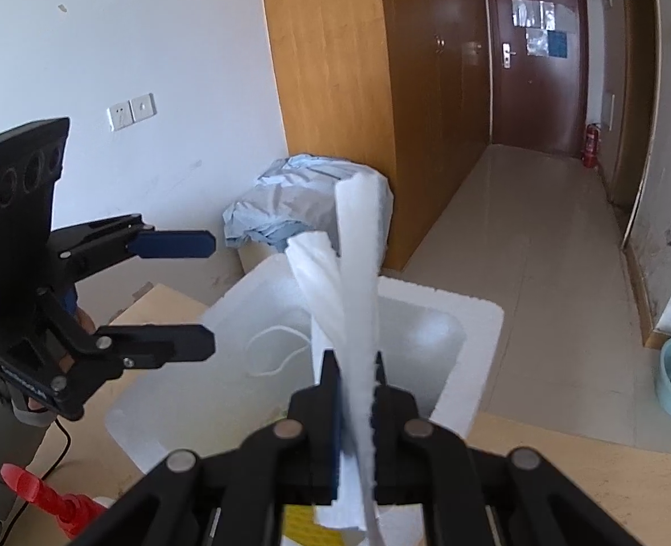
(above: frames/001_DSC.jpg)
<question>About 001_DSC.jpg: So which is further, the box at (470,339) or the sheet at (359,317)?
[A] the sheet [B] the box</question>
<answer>B</answer>
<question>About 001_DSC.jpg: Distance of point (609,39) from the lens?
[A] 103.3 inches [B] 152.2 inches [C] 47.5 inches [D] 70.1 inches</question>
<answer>D</answer>
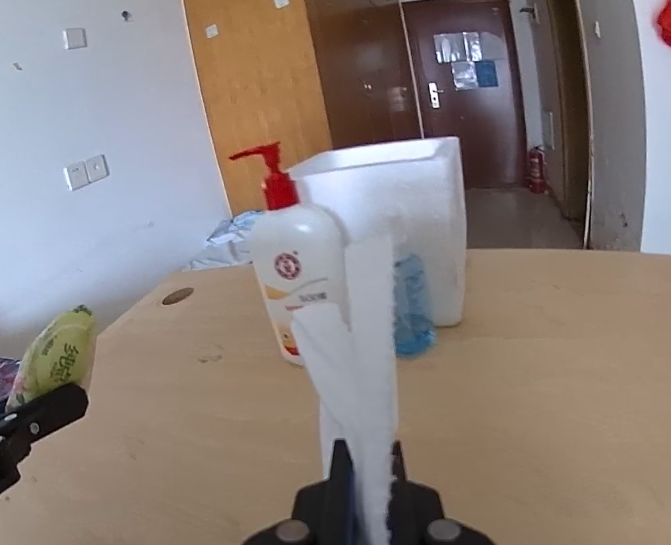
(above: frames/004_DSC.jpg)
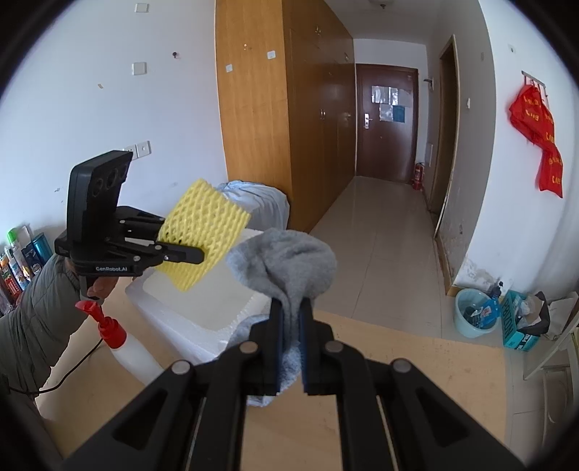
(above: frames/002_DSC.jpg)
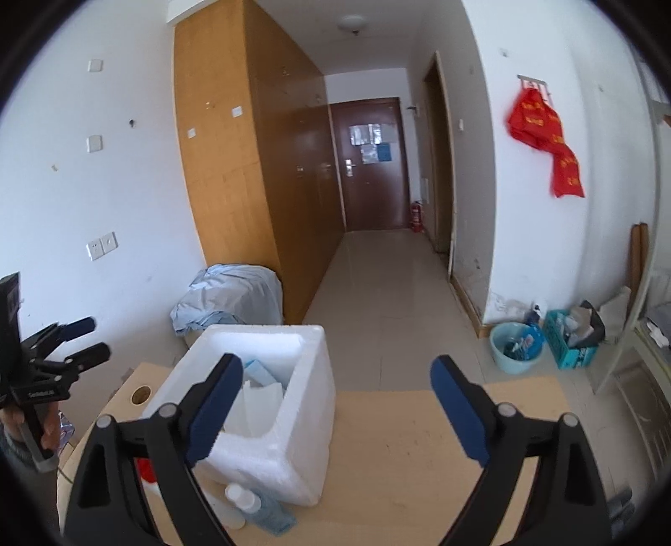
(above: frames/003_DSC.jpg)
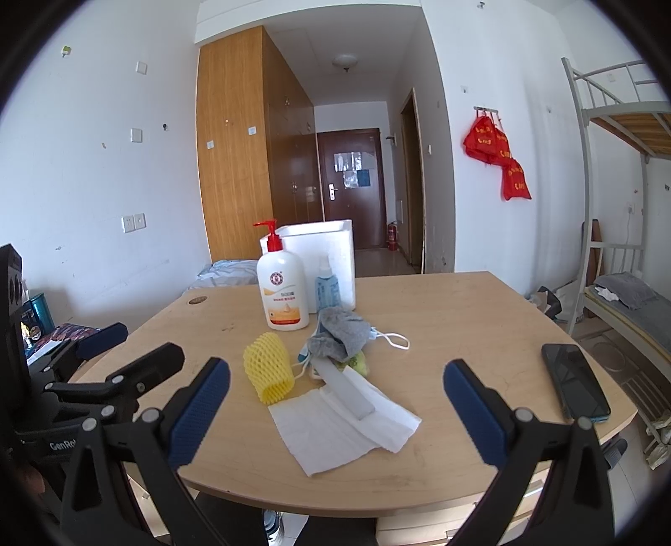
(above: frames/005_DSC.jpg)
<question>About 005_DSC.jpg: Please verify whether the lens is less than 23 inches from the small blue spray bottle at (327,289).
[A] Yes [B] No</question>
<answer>A</answer>
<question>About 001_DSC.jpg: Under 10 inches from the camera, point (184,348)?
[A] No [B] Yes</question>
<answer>B</answer>
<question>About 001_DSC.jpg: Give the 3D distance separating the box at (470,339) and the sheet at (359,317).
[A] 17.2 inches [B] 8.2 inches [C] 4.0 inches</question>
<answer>C</answer>
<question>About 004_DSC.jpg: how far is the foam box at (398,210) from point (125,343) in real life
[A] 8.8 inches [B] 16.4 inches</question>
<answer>B</answer>
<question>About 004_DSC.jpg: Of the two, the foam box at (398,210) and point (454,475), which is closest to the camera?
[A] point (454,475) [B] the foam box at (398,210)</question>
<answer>A</answer>
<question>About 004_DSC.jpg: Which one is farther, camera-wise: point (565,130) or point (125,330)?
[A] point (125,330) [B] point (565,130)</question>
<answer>B</answer>
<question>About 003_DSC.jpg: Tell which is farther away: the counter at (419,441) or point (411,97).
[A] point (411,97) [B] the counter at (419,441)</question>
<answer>A</answer>
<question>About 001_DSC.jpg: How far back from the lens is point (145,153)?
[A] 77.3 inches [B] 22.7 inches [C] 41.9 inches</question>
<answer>C</answer>
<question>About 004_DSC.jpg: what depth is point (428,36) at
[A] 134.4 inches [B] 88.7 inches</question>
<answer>A</answer>
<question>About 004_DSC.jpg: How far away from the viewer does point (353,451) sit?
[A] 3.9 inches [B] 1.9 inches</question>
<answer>A</answer>
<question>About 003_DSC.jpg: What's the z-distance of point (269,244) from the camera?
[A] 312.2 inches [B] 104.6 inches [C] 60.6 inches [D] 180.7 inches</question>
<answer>C</answer>
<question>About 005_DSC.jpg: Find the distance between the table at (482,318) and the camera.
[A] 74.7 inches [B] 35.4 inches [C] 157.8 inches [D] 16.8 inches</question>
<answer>D</answer>
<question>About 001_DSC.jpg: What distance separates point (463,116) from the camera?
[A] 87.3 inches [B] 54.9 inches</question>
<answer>A</answer>
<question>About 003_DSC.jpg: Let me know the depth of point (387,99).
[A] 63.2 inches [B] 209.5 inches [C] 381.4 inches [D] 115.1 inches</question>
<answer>D</answer>
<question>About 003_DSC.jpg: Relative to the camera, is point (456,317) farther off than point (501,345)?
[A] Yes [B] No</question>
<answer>A</answer>
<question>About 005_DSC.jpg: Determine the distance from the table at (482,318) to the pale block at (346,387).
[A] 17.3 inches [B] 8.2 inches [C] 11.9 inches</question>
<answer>C</answer>
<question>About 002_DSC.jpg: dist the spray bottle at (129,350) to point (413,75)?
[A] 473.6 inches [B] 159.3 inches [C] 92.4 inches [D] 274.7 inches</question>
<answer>B</answer>
